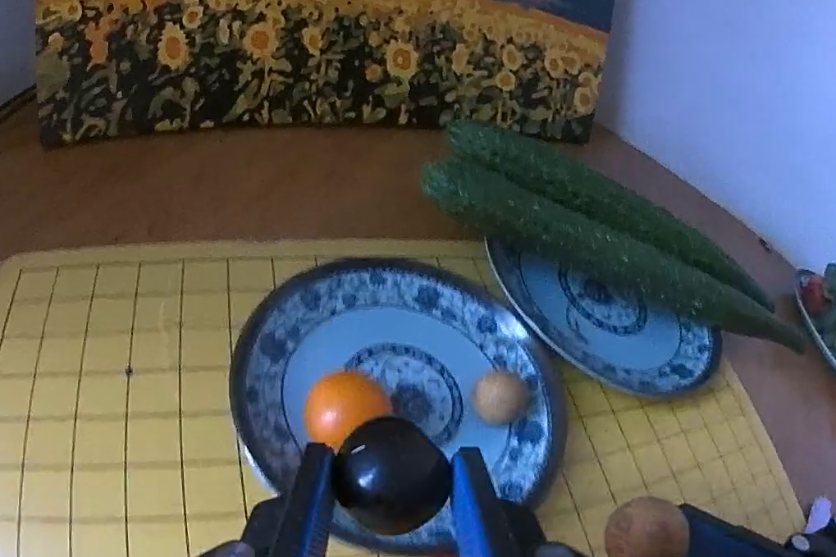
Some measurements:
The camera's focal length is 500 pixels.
Camera-wise, the blue patterned plate or the black round fruit, which is closer?
Answer:
black round fruit
Does the black round fruit measure wider than 40 millimeters across?
Answer:
no
What's the camera's distance to the yellow grid board? [millimeters] Digits only.
Answer:
179
